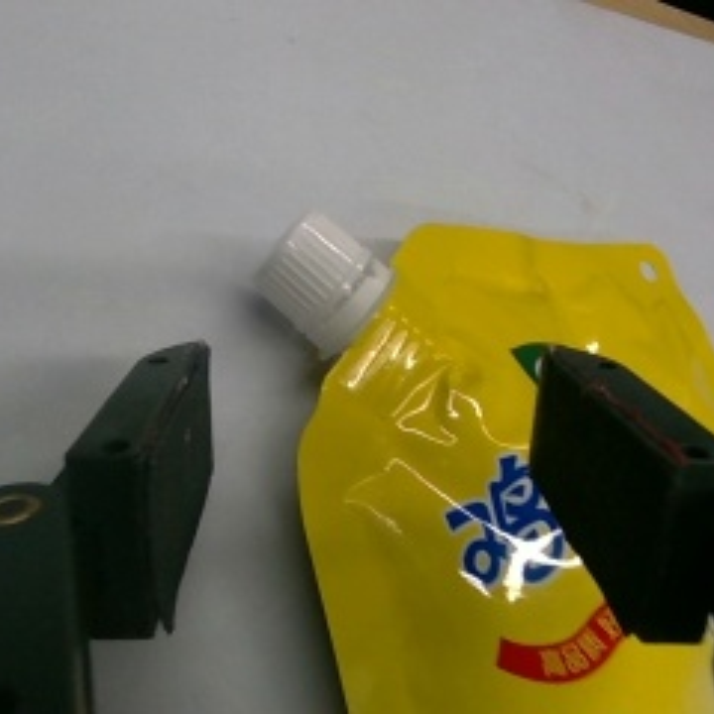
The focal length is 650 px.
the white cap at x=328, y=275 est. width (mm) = 22
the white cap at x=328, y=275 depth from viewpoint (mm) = 121
